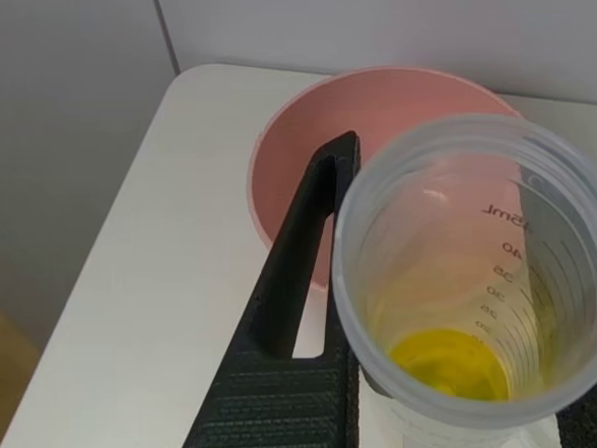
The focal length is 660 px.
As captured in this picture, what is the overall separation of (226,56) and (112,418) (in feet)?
0.813

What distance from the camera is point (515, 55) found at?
40.5cm

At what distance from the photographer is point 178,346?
37.1cm

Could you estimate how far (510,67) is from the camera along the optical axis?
414mm

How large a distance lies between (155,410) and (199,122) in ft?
0.632

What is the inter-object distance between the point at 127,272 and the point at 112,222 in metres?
0.038

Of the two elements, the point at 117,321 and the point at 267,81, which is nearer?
the point at 117,321

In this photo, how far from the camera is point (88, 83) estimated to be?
0.517 metres

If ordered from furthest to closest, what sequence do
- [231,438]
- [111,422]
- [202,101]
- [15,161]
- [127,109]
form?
[15,161]
[127,109]
[202,101]
[111,422]
[231,438]

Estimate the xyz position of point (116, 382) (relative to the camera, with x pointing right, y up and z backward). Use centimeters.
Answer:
(-9.3, -8.2, -36.4)

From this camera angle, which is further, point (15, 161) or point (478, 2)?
point (15, 161)

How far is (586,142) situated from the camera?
1.345 feet

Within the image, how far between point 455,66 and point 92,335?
0.276 metres

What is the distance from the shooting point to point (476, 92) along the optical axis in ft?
1.124

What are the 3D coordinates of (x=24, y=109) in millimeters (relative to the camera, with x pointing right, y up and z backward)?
(-221, 95, -562)

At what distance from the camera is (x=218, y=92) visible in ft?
1.524

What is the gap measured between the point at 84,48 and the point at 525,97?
1.032ft

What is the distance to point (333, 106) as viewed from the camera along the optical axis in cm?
36.1

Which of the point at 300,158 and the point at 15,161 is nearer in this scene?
the point at 300,158

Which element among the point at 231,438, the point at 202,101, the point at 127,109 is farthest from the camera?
the point at 127,109

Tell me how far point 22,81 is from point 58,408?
28.0 cm

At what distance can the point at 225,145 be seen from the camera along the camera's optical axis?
0.443m

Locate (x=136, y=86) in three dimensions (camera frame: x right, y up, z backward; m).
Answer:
(-0.120, 0.104, -0.508)
